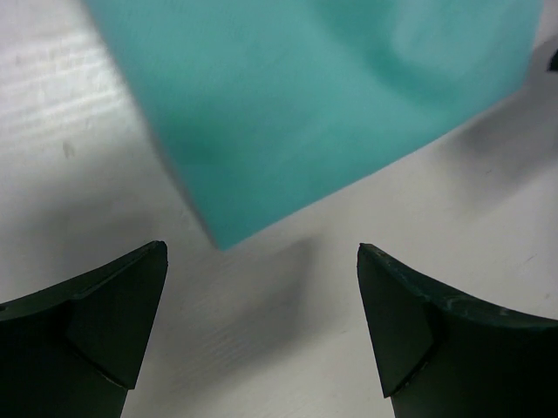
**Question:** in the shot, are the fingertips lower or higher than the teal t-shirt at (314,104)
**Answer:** In the shot, the fingertips appear lower than the teal t-shirt at (314,104).

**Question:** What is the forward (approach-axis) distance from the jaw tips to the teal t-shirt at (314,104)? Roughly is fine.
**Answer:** 0.07 m.

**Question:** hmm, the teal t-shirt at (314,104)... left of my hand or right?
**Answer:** For the teal t-shirt at (314,104), it's right.

